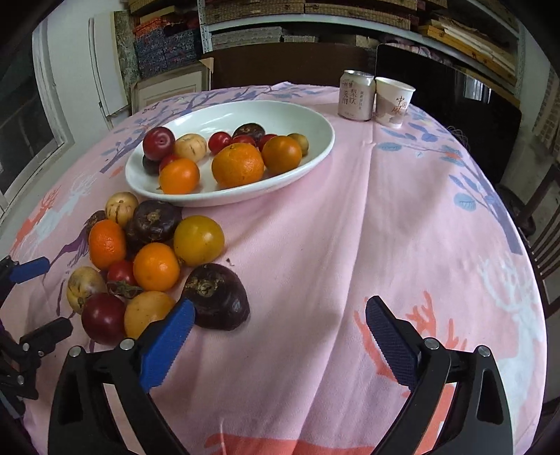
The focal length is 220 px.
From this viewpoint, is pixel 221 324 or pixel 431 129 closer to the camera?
pixel 221 324

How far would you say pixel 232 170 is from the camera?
0.551 ft

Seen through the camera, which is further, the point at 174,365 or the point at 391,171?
the point at 391,171

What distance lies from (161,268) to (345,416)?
0.147m

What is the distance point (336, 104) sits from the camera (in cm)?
37.3

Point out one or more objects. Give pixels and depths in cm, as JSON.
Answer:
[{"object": "can", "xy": [355, 95], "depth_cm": 28.8}, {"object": "white plate", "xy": [315, 126], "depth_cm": 25.0}]

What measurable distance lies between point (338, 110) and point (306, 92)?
0.150 metres

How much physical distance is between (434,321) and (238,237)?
0.164 m

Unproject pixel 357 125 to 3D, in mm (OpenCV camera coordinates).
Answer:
(129, -192, 312)

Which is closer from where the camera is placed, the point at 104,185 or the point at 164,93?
the point at 104,185

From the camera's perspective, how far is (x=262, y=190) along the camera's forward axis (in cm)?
16.4

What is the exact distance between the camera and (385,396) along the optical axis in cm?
9.1

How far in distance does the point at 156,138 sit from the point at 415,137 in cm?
37.1

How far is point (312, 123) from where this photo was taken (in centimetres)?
25.6

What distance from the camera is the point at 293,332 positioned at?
12.0cm

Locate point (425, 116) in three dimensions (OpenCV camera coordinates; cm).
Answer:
(33.9, -28.9, 36.1)

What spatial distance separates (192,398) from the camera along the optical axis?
0.094m

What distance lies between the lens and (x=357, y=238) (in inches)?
6.38
